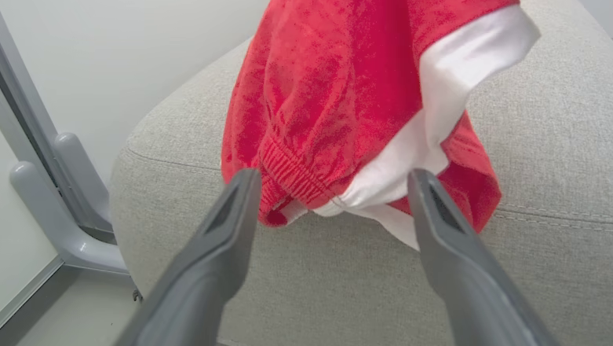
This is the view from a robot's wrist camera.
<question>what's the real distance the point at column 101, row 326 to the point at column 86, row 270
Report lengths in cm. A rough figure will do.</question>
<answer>14 centimetres</answer>
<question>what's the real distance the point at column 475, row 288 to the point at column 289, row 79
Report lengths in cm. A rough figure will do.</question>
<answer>14 centimetres</answer>
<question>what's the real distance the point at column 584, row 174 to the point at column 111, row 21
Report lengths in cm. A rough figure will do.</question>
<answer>73 centimetres</answer>
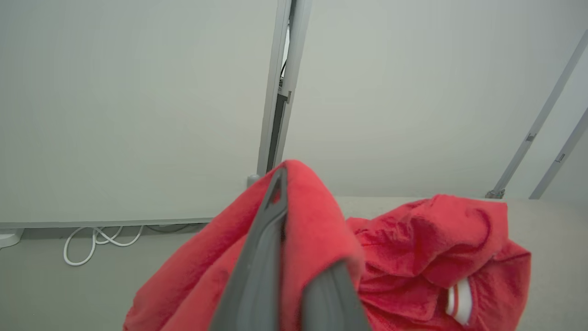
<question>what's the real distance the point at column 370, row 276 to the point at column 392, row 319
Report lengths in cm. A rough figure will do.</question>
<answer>5 centimetres</answer>
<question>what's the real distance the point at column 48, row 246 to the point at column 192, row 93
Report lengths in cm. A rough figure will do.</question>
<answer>62 centimetres</answer>
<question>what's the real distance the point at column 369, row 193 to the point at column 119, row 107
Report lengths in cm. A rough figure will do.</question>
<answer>82 centimetres</answer>
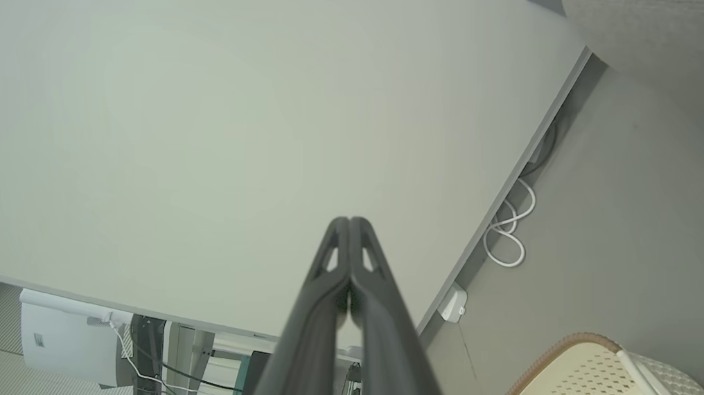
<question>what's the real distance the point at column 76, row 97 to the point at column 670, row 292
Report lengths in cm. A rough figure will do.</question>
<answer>101 centimetres</answer>
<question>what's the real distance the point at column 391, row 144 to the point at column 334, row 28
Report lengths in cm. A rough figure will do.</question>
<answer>24 centimetres</answer>
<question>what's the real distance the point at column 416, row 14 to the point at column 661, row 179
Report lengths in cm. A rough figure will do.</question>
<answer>47 centimetres</answer>
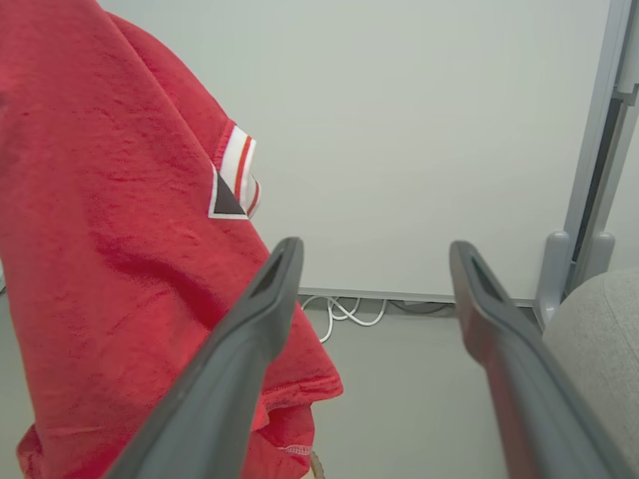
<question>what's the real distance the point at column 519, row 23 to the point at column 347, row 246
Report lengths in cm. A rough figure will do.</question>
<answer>49 centimetres</answer>
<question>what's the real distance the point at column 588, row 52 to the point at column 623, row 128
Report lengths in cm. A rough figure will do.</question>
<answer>14 centimetres</answer>
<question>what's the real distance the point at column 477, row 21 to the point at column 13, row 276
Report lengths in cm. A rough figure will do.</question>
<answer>60 centimetres</answer>
